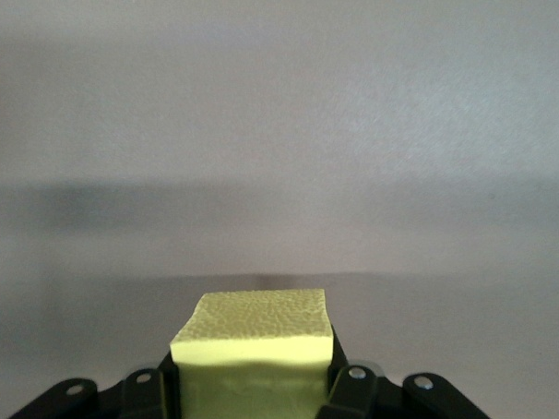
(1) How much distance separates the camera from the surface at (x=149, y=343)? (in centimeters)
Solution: 22.8 centimeters
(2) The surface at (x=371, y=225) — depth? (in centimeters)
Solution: 21.7 centimeters
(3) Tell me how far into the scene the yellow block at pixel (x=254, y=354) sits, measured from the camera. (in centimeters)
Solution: 12.7 centimeters
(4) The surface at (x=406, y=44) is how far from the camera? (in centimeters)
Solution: 20.3 centimeters
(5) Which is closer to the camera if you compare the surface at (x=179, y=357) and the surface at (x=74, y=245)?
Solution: the surface at (x=179, y=357)
